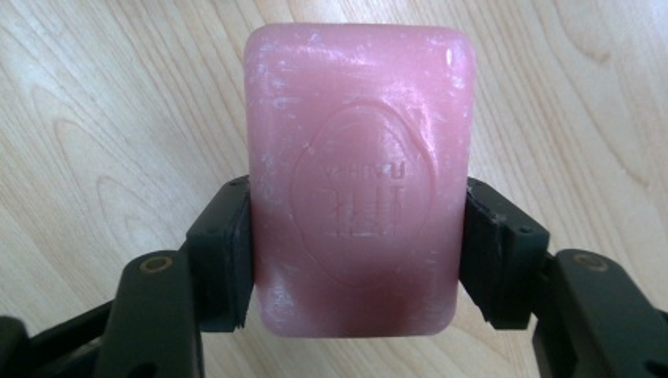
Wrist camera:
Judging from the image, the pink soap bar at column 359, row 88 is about 6.8 cm long.
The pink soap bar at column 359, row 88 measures 4.6 cm across.
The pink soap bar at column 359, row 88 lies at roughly 6.6 cm from the camera.
